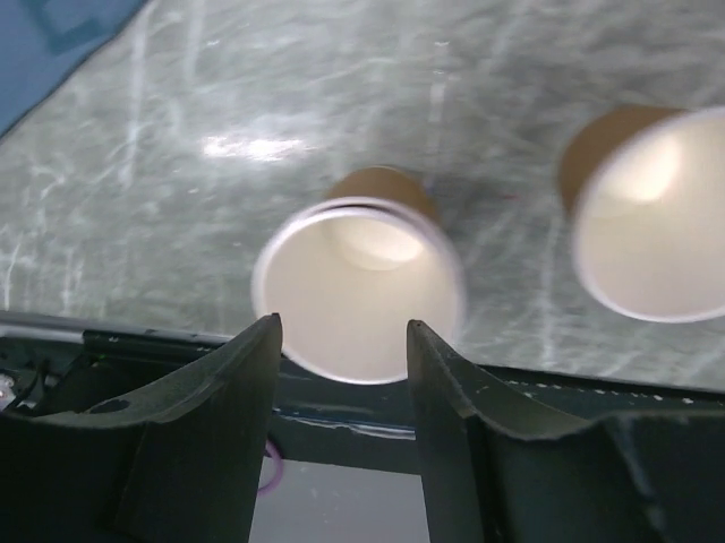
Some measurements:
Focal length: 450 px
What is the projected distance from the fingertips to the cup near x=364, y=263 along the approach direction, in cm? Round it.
10 centimetres

